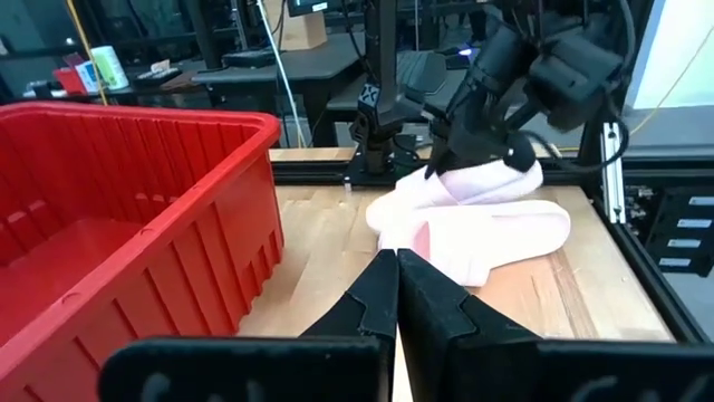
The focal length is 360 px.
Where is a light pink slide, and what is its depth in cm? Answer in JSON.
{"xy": [474, 238], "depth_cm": 46.5}
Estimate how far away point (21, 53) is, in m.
3.83
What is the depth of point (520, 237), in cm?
47.8
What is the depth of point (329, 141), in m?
1.04
